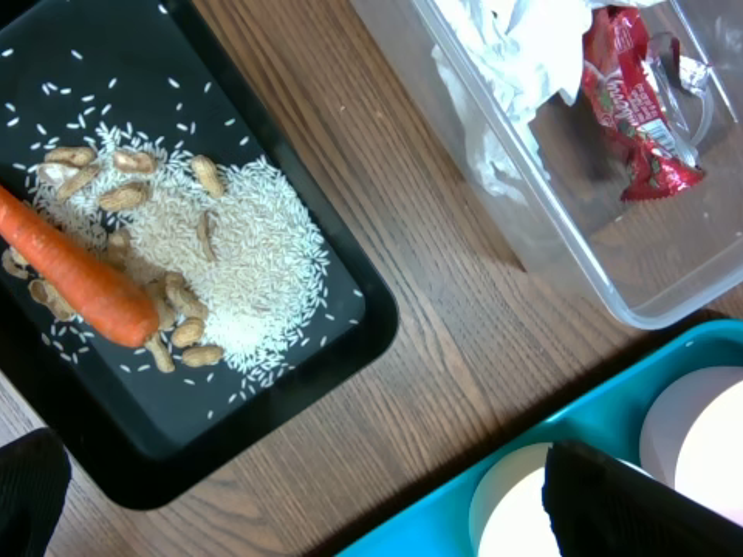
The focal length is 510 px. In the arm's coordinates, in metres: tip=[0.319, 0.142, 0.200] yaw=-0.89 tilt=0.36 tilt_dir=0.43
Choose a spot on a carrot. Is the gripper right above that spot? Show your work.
Carrot: pixel (115, 307)
Where the gripper would land: (274, 300)
Error right in the picture ≈ -0.083 m
Error up in the picture ≈ 0.001 m
Picture right, in the arm's axes = (cos(yaw), sin(yaw)) = (cos(-0.89), sin(-0.89)) = (0.629, -0.777)
Picture up, in the arm's axes = (-sin(yaw), cos(yaw)) = (0.777, 0.629)
Move = error right · picture right + error up · picture up = -0.083 · (0.629, -0.777) + 0.001 · (0.777, 0.629) = (-0.051, 0.065) m
Goal = tip + move = (0.319, 0.142) + (-0.051, 0.065) = (0.268, 0.207) m
Length of the move = √((-0.051)² + 0.065²) = 0.083 m
Lined up (within 0.02 m)? 0.083 ≥ 0.02, so no
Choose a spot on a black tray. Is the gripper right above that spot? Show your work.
Black tray: pixel (143, 463)
Where the gripper would land: (274, 300)
Error right in the picture ≈ -0.078 m
Error up in the picture ≈ -0.100 m
Picture right, in the arm's axes = (cos(yaw), sin(yaw)) = (cos(-0.89), sin(-0.89)) = (0.629, -0.777)
Picture up, in the arm's axes = (-sin(yaw), cos(yaw)) = (0.777, 0.629)
Move = error right · picture right + error up · picture up = -0.078 · (0.629, -0.777) + (-0.100) · (0.777, 0.629) = (-0.127, -0.002) m
Goal = tip + move = (0.319, 0.142) + (-0.127, -0.002) = (0.192, 0.140) m
Length of the move = √((-0.127)² + (-0.002)²) = 0.127 m
Lined up (within 0.02 m)? 0.127 ≥ 0.02, so no
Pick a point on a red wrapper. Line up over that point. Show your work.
Red wrapper: pixel (618, 85)
Where the gripper would land: (274, 300)
Error right in the picture ≈ 0.175 m
Error up in the picture ≈ 0.119 m
Picture right, in the arm's axes = (cos(yaw), sin(yaw)) = (cos(-0.89), sin(-0.89)) = (0.629, -0.777)
Picture up, in the arm's axes = (-sin(yaw), cos(yaw)) = (0.777, 0.629)
Move = error right · picture right + error up · picture up = 0.175 · (0.629, -0.777) + 0.119 · (0.777, 0.629) = (0.203, -0.061) m
Goal = tip + move = (0.319, 0.142) + (0.203, -0.061) = (0.522, 0.081) m
Length of the move = √(0.203² + (-0.061)²) = 0.212 m
Lined up already (within 0.02 m)? 0.212 ≥ 0.02, so no
